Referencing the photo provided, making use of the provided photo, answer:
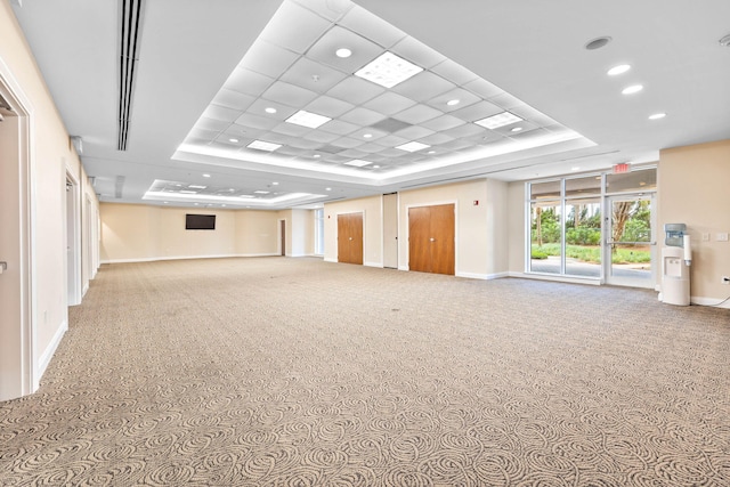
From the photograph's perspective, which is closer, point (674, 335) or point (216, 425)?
point (216, 425)

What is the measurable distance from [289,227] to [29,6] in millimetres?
15971

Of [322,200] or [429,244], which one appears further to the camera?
[322,200]

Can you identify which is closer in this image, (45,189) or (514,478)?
(514,478)

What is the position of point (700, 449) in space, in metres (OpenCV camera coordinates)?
(1.88, 1.15, 1.92)

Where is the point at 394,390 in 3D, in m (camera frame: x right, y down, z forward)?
(0.23, 1.15, 2.67)

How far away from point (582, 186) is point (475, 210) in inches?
101

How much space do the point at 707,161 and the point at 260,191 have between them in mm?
11631

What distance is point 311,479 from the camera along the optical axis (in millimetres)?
1705

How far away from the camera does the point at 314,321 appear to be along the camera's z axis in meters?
4.80

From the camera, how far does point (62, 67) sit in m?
3.22

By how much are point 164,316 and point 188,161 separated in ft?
11.7

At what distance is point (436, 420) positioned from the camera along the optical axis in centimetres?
224

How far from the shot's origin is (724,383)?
2.76 m

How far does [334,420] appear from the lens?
2.26 metres

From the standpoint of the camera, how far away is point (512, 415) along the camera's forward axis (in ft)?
7.53

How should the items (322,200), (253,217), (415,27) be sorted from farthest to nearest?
(253,217)
(322,200)
(415,27)

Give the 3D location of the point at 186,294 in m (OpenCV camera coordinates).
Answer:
(-3.63, 1.04, 6.98)

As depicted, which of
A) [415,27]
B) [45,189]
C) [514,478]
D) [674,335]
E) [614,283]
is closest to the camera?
[514,478]

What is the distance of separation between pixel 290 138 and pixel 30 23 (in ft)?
13.5

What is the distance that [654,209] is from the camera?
7406mm

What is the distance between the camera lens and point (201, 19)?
99.8 inches

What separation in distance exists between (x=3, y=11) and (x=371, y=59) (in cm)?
284
